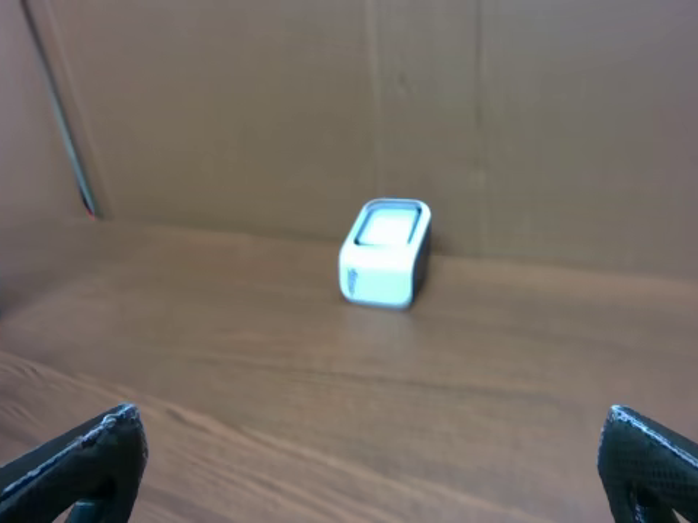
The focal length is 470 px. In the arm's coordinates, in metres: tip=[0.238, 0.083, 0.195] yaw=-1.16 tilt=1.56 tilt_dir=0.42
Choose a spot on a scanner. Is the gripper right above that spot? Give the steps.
Scanner: at (386, 253)
Where the gripper would land: below the image
Gap right in the image ≈ 0.002 m
Gap up in the image ≈ 0.419 m
Image right, in the arm's axes = (cos(yaw), sin(yaw)) = (cos(-1.16), sin(-1.16)) = (0.399, -0.917)
Image up, in the arm's axes = (-sin(yaw), cos(yaw)) = (0.917, 0.399)
Move = gap right × image right + gap up × image up = 0.002 × (0.399, -0.917) + 0.419 × (0.917, 0.399) = (0.385, 0.165) m
Target = tip + move = (0.238, 0.083) + (0.385, 0.165) = (0.623, 0.248) m
Length of the move = √(0.385² + 0.165²) = 0.419 m
Lined up (within 0.02 m)? 0.419 ≥ 0.02, so no
